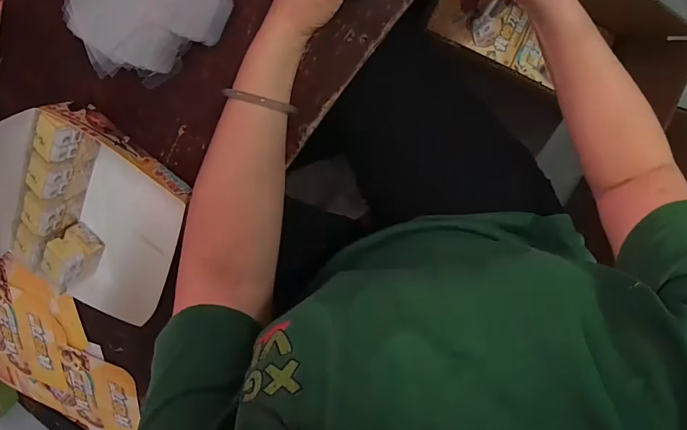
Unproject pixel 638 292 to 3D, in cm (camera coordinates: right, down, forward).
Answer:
(17.1, 5.4, 22.1)

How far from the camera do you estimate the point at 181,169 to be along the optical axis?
1.568 feet

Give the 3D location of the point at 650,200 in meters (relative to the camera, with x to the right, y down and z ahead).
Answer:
(0.253, -0.003, 0.307)

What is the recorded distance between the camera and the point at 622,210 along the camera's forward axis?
334mm

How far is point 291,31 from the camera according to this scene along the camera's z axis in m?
0.328

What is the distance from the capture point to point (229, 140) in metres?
0.351

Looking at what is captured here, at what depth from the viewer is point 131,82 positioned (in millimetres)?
445

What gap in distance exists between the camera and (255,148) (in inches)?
13.93

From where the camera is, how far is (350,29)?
40.2 cm

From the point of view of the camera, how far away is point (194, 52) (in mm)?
427

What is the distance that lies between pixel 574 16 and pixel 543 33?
0.037m

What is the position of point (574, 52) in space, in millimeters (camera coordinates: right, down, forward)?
(182, -127, 300)

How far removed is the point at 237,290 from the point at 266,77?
6.71 inches

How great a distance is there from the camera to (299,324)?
0.280 m

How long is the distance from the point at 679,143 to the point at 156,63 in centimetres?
86.5
